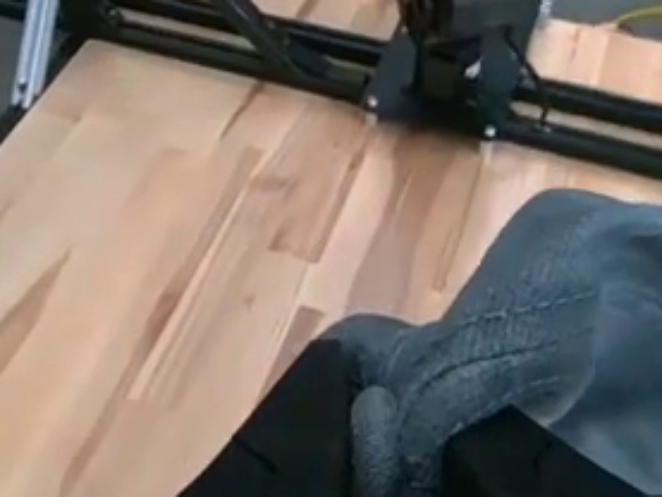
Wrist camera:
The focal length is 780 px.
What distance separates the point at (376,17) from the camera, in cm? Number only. 79.3
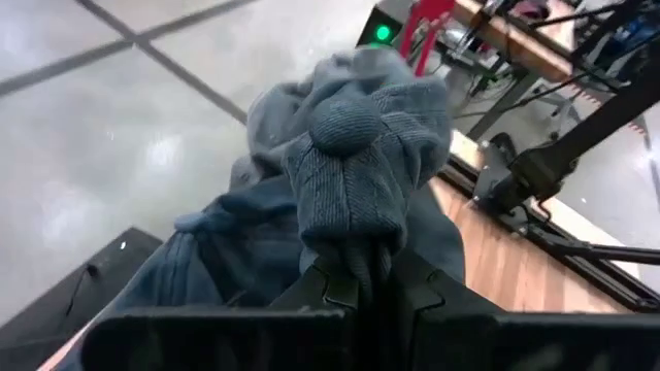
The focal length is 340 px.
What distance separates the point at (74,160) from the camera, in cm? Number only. 130.2
